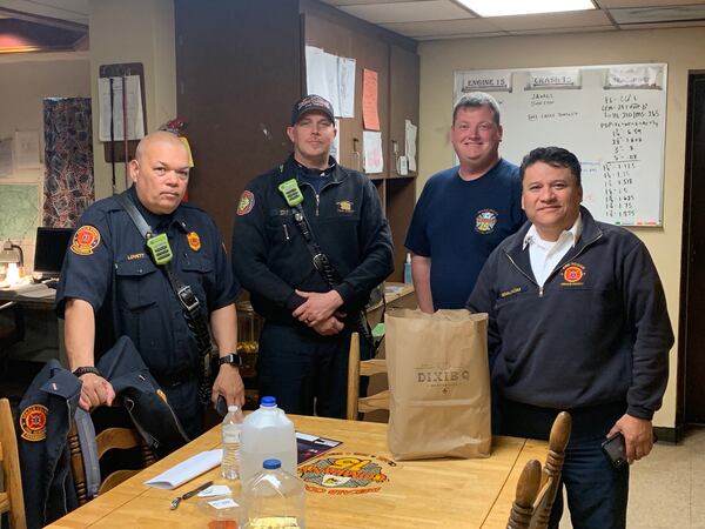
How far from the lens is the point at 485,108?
9.67 ft

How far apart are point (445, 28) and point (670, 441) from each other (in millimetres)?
2589

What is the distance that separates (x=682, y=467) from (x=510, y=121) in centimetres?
207

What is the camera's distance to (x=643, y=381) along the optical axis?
2.13m

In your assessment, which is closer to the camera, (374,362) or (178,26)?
(374,362)

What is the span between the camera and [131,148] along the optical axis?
3.68 metres

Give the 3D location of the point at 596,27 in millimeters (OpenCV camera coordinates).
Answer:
(1287, -1250, 4383)

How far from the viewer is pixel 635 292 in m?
2.14

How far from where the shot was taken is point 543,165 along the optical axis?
2.22m

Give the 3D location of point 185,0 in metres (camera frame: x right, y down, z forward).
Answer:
(-0.71, -1.11, 3.51)

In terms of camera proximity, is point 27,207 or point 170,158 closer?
point 170,158

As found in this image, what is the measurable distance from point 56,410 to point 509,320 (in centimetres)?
117

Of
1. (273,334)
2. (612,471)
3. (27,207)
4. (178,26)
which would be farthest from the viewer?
(27,207)

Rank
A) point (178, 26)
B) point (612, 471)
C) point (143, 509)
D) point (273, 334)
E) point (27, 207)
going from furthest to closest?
point (27, 207)
point (178, 26)
point (273, 334)
point (612, 471)
point (143, 509)

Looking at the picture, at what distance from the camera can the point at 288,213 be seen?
300 cm

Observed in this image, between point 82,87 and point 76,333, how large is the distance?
12.0 ft

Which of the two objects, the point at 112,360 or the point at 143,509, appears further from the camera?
the point at 112,360

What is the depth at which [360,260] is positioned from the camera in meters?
3.14

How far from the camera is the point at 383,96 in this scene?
4.31 m

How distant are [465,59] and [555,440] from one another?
3.45 meters

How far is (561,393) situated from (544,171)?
588 mm

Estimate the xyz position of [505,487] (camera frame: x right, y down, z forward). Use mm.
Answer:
(346, 502, 1874)

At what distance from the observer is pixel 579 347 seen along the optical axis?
2.15 m
